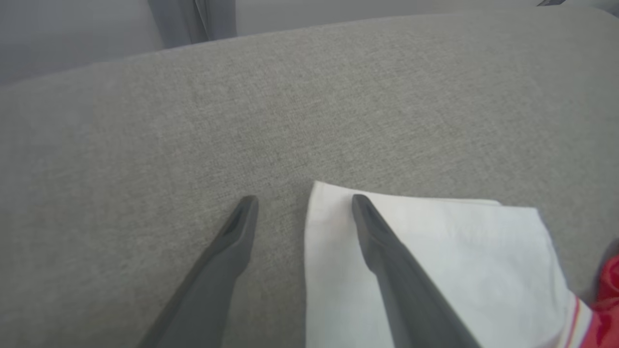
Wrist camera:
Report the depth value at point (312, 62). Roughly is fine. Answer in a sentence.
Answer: I'd say 0.14 m.
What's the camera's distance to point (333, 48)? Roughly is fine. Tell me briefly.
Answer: Approximately 0.14 m.
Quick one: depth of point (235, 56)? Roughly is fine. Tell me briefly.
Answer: Roughly 0.13 m.
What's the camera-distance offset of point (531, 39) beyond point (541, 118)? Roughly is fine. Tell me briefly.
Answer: 0.03 m, approximately.
